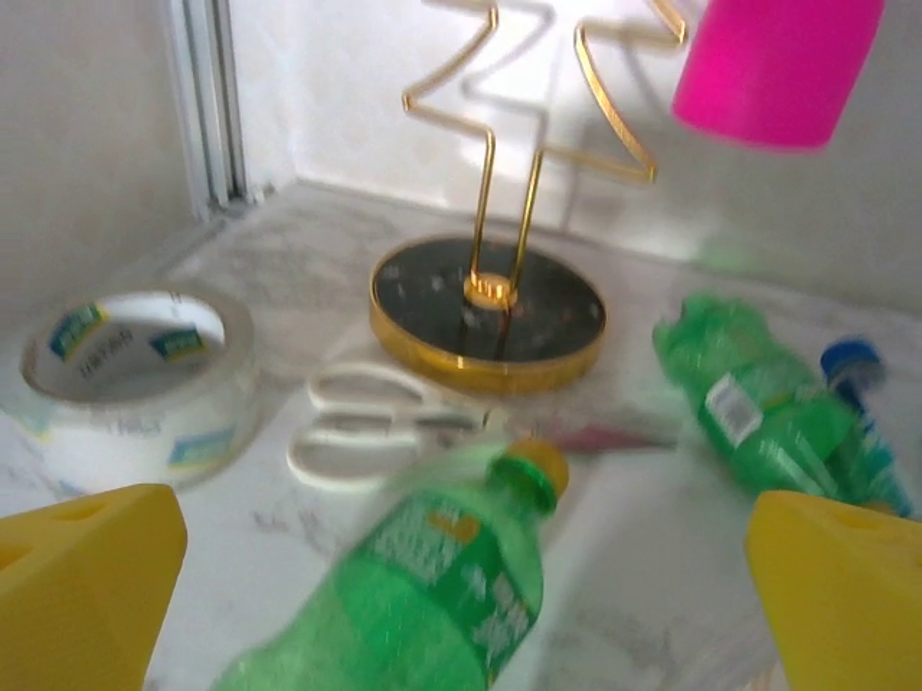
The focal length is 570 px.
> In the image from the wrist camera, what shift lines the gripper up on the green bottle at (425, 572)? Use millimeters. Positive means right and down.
[-11, +65]
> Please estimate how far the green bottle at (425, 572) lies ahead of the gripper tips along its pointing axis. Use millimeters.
40
